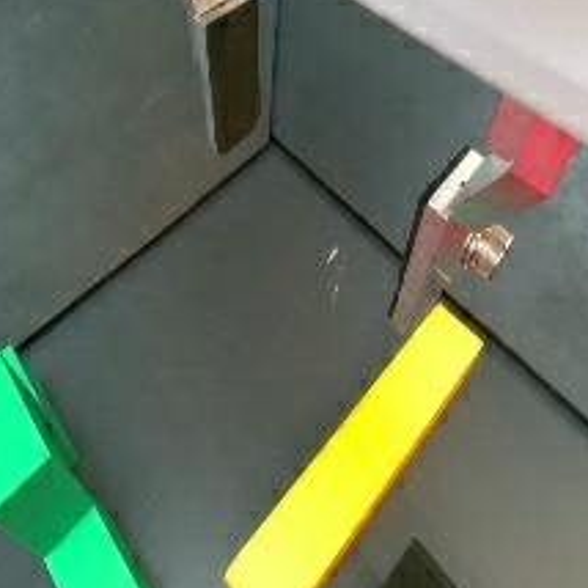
estimated depth of the surface at <424, 141>	35.8 cm.
closer: the surface at <223, 427> or the surface at <402, 72>	The surface at <223, 427>.
viewer distance to the surface at <333, 372>	32.6 cm.
the surface at <284, 37> depth value	43.3 cm.
the surface at <26, 100> range from camera	31.9 cm.
camera range to the surface at <15, 427>	19.7 cm.
line length the surface at <402, 72> to the surface at <284, 37>	13.6 cm.
estimated 3D distance, the surface at <223, 427> to the surface at <424, 141>	23.5 cm.
